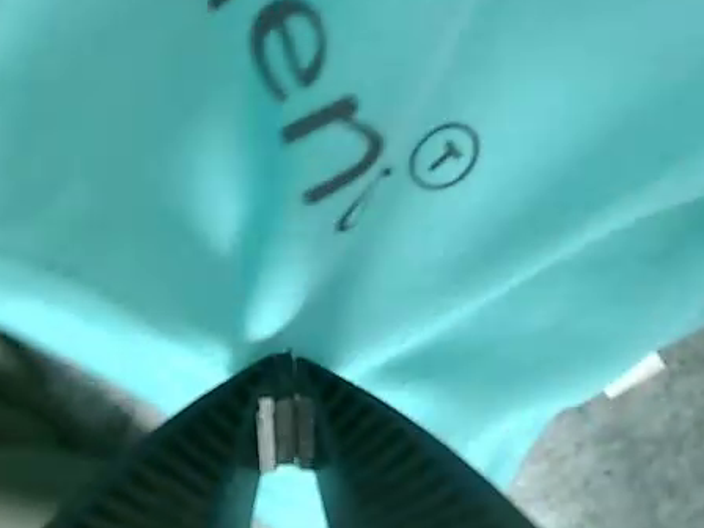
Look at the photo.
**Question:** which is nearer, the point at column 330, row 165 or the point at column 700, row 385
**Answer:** The closer one is the point at column 330, row 165.

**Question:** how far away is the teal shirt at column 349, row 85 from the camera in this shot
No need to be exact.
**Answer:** Looks like 11 centimetres.

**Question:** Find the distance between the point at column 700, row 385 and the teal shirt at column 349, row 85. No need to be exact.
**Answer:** The distance is about 12 centimetres.

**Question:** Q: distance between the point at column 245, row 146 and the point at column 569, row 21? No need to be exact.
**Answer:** Somewhere around 5 centimetres.

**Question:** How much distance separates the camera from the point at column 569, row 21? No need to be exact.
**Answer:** 11 centimetres or so.

